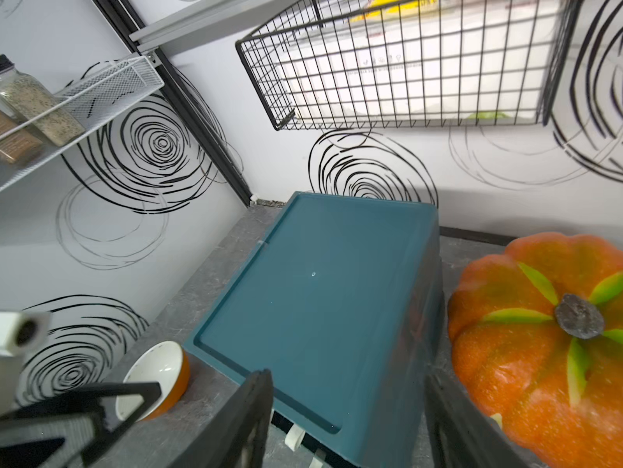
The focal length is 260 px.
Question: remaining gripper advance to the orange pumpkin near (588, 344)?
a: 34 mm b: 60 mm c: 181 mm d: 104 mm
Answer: d: 104 mm

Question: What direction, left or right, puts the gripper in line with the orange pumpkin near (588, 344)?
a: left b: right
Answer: b: right

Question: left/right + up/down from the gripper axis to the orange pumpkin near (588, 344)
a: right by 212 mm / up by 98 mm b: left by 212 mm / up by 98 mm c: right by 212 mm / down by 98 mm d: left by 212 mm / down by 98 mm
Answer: c: right by 212 mm / down by 98 mm

